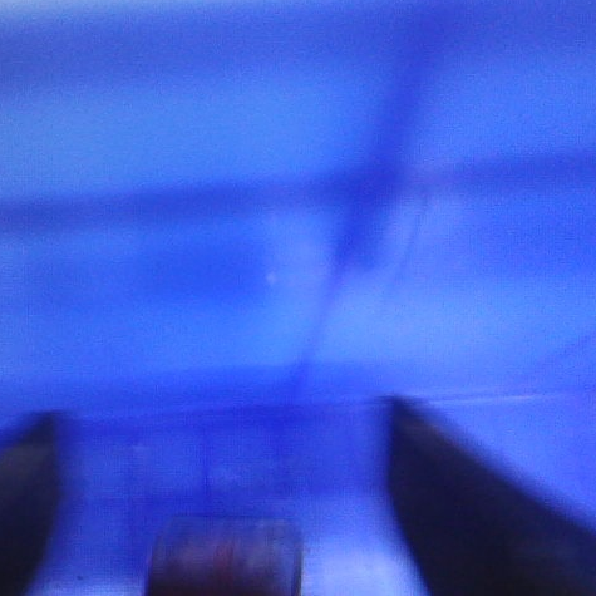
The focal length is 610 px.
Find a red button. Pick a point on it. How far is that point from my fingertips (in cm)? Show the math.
Where the fingertips would meet: at (221, 448), depth ≈ 11.7 cm
Red button: at (226, 556), depth ≈ 15.8 cm
Forward = object depth - fingertip depth = 15.8 - 11.7 = 4.1 cm
Right of the fingertips ≈ 0.1 cm
Down from the fingertips ≈ 3.9 cm
Distance = √(forward² + right² + down²) = √(4.1² + 0.1² + 3.9²) = 5.7 cm
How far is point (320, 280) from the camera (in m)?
0.09
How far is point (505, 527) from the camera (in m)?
0.07
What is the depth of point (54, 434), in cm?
11.5
